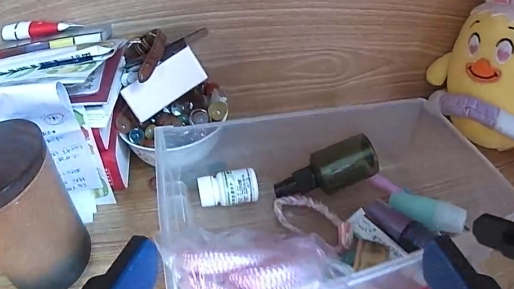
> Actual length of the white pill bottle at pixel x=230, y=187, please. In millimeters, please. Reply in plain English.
Judging from the image, the white pill bottle at pixel x=230, y=187 is about 50 mm long.
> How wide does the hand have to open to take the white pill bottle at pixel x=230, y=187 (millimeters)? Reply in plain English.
A grasp on the white pill bottle at pixel x=230, y=187 requires a jaw opening of about 29 mm.
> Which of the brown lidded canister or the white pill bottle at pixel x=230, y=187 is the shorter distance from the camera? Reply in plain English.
The brown lidded canister and the white pill bottle at pixel x=230, y=187 differ in depth, and the closer of them is the brown lidded canister.
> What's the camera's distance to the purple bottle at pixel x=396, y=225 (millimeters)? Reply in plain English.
The range from the camera to the purple bottle at pixel x=396, y=225 is 267 mm.
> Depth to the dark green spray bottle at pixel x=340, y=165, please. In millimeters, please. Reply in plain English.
From the look of it, the dark green spray bottle at pixel x=340, y=165 is 298 mm from the camera.
